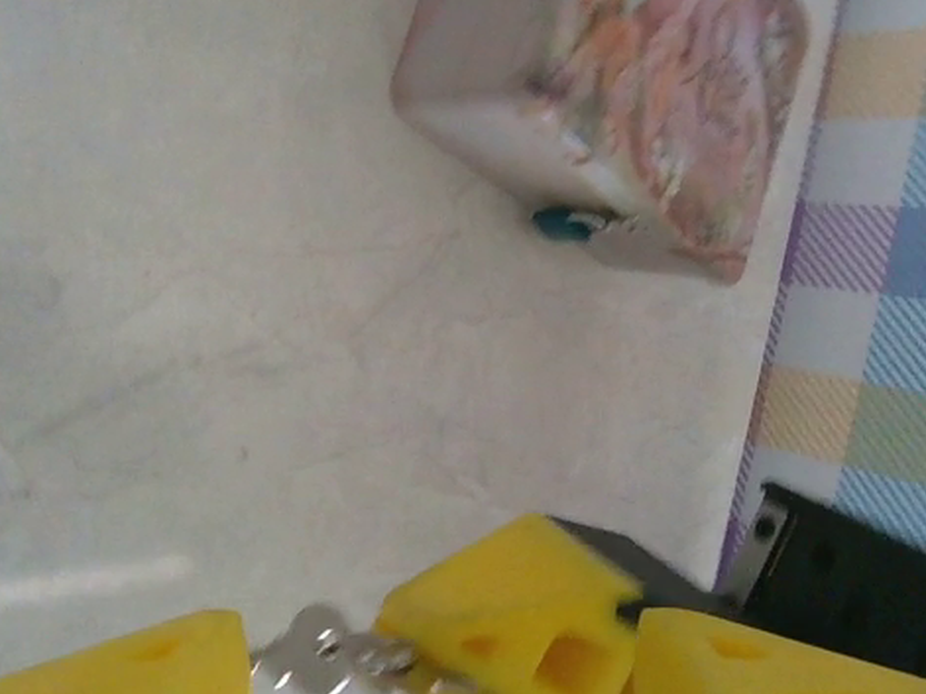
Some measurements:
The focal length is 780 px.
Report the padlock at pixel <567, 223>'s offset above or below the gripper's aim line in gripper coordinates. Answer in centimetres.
down 4.3 cm
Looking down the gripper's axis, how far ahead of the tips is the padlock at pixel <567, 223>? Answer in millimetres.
333 mm
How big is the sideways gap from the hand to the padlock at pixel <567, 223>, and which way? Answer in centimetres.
right 7.0 cm
